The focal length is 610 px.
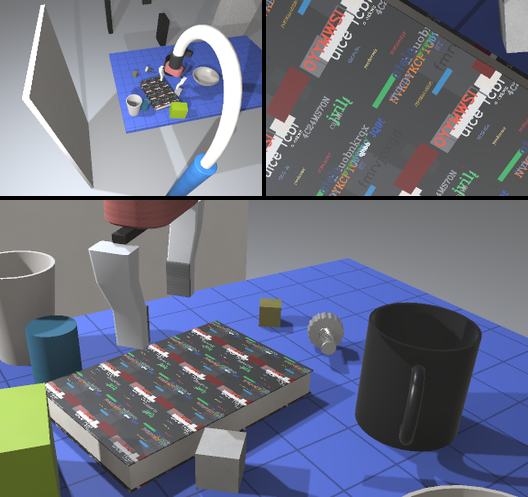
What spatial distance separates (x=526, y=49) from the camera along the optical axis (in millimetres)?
200

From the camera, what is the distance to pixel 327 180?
22.8cm

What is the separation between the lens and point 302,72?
0.216 meters

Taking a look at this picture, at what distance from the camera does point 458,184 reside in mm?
224

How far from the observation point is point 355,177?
0.227 meters

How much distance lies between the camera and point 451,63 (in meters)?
0.210

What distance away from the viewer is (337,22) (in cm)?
20.9

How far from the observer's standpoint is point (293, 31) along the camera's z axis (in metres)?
0.211
